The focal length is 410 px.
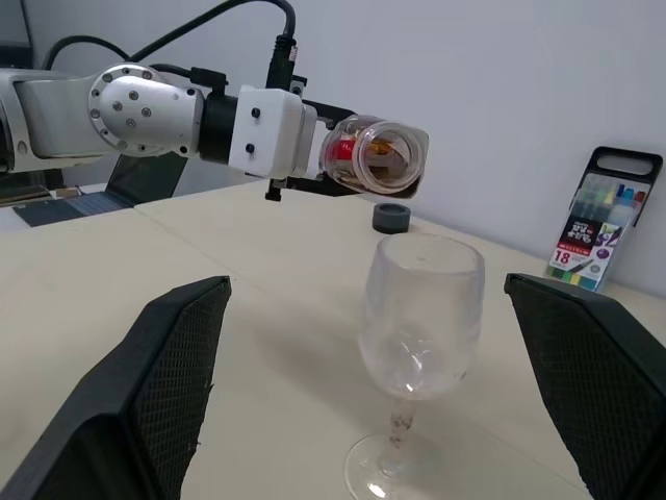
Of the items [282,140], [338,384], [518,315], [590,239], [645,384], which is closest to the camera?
[645,384]

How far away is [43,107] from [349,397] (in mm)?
300

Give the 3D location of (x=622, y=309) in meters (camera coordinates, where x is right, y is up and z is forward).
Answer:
(0.053, -0.011, 0.074)

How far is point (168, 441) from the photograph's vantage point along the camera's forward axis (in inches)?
2.63

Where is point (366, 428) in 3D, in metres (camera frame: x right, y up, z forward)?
(0.030, -0.139, 0.318)

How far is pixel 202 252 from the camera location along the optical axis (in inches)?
22.39

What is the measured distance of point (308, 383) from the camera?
0.36m

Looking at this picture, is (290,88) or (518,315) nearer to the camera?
(518,315)

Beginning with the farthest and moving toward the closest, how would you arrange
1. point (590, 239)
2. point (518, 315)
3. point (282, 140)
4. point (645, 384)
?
point (590, 239), point (282, 140), point (518, 315), point (645, 384)

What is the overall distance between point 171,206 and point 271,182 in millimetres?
475

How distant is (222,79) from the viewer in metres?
0.27

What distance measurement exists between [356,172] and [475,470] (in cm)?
22.7

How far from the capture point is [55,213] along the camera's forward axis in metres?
0.88

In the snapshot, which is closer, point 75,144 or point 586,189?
point 75,144

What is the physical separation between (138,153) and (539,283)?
25.2 centimetres

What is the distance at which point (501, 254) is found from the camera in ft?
2.09

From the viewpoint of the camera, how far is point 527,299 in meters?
0.09

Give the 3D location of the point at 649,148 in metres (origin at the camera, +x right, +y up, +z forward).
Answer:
(0.411, 0.129, 0.520)

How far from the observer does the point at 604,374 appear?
0.224 ft

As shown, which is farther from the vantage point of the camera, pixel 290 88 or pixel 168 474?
pixel 290 88

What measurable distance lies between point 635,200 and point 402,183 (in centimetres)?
44.4

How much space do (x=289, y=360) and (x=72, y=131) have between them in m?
0.25

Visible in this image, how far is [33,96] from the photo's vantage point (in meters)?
0.24
